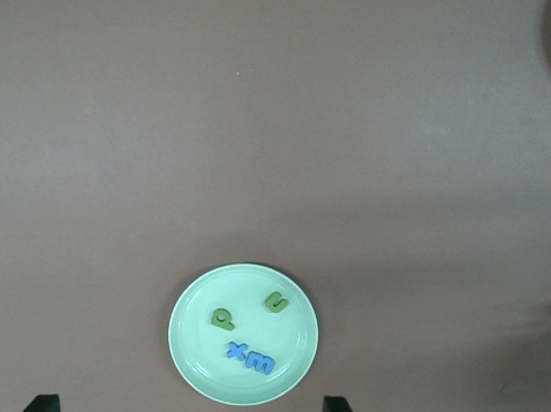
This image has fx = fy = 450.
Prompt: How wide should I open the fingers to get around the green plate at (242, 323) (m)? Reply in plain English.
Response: Width-wise, the green plate at (242, 323) comes in at 0.198 m.

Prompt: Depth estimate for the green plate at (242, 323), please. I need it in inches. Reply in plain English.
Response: Along the camera's viewing axis, the green plate at (242, 323) is 24.2 in out.

